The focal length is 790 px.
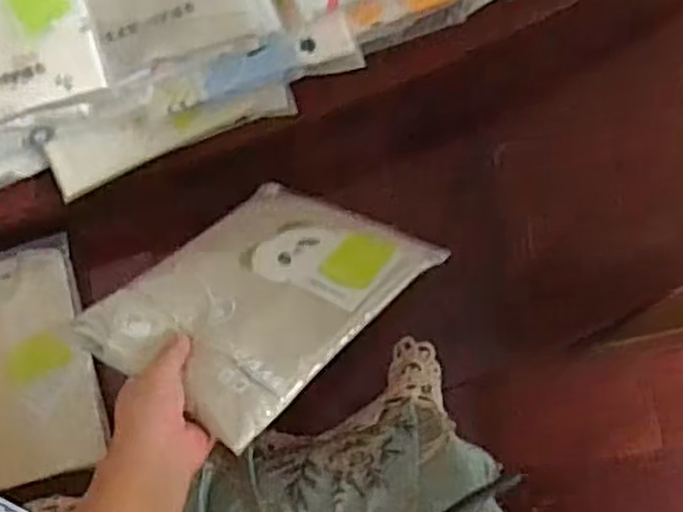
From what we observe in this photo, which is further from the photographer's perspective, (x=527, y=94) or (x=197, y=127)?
(x=527, y=94)

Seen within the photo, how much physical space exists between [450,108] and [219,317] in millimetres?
457

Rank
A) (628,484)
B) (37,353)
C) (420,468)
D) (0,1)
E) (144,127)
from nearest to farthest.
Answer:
(420,468) → (0,1) → (144,127) → (37,353) → (628,484)

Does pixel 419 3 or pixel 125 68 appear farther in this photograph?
pixel 419 3

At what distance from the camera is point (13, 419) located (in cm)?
87.3

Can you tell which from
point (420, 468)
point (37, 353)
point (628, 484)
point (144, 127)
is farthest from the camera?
point (628, 484)

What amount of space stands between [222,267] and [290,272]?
5.7 cm

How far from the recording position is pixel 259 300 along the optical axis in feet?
2.057

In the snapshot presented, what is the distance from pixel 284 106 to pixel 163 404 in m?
0.351

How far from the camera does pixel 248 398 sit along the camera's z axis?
1.832 feet

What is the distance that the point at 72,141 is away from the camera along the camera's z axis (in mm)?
741

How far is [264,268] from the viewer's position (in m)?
0.656

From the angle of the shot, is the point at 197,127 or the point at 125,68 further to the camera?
the point at 197,127

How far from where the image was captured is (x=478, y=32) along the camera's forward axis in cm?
81.2

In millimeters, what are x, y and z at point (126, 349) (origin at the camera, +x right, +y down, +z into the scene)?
(-168, 73, 597)

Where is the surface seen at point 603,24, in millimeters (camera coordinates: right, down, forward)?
(342, -305, 1118)

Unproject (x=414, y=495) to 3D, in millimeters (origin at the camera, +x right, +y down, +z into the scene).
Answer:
(51, 171, 560)

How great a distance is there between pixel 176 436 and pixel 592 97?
0.772 metres

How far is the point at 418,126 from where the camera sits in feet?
3.144

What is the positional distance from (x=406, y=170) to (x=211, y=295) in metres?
0.424

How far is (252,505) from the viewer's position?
1.849ft

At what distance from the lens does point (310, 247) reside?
2.234ft

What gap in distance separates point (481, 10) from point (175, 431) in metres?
0.514
